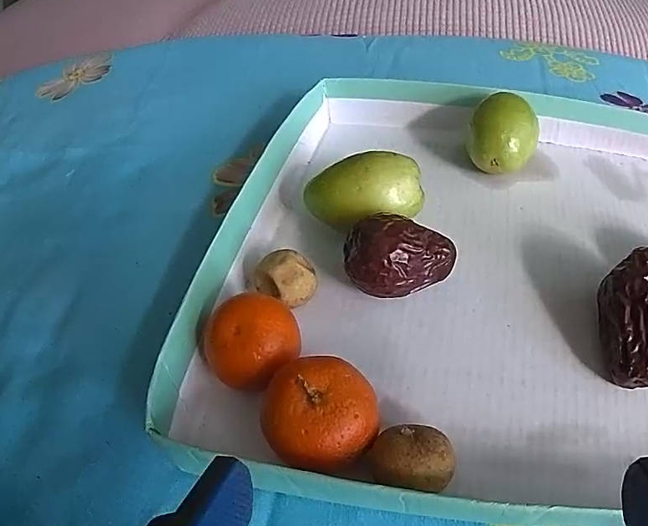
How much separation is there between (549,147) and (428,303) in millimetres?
143

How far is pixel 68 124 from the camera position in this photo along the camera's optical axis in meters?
0.385

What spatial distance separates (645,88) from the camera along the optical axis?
0.329 meters

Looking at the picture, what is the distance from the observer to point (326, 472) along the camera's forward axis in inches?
6.02

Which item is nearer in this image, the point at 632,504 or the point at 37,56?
the point at 632,504

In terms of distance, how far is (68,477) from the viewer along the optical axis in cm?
17.8

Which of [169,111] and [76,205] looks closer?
[76,205]

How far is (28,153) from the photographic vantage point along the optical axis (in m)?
0.367

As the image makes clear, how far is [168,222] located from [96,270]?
1.89 inches

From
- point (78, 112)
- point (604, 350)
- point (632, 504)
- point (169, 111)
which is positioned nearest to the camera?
point (632, 504)

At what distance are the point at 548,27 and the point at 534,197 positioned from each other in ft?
0.962

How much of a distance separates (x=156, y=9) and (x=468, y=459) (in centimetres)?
69.3

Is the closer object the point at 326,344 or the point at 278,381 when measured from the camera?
the point at 278,381

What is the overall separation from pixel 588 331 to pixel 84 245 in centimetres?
26.6

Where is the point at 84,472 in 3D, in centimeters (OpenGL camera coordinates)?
(-10.1, -7.9, -17.9)

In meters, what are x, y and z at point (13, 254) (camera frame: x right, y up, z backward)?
(-0.198, 0.011, -0.281)

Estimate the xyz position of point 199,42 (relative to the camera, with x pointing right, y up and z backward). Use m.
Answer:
(-0.126, 0.210, -0.450)

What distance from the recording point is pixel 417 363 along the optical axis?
0.629ft

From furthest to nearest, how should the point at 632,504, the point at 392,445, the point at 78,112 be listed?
the point at 78,112 > the point at 392,445 > the point at 632,504

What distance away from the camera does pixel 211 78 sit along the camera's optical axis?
1.281ft

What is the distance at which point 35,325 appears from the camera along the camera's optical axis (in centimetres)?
23.8

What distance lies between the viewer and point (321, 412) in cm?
15.2

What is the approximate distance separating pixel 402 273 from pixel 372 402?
0.059m
